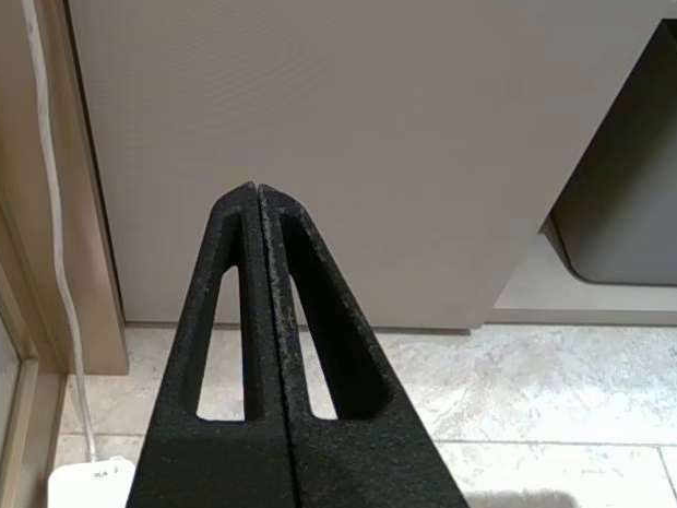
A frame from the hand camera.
Prompt: How far does point 608,99 lie from the point of view of this shot?
A: 187 millimeters
B: 274 millimeters
C: 584 millimeters
D: 400 millimeters
Response: C: 584 millimeters

Prompt: How far does point 126,143 lie from the point of view of this shot?
A: 125 millimeters
B: 267 millimeters
C: 567 millimeters
D: 59 millimeters
Response: C: 567 millimeters

Prompt: How far does point 451,184 lie from the point of view of this shot?
A: 650 millimeters
B: 991 millimeters
Response: A: 650 millimeters

Prompt: How far does point 593,363 lie from the point of view of this shot?
A: 883 millimeters
B: 1423 millimeters
Response: A: 883 millimeters

Prompt: How far does point 589,343 lie from the point of view of this shot?
A: 196 millimeters
B: 420 millimeters
C: 898 millimeters
Response: C: 898 millimeters

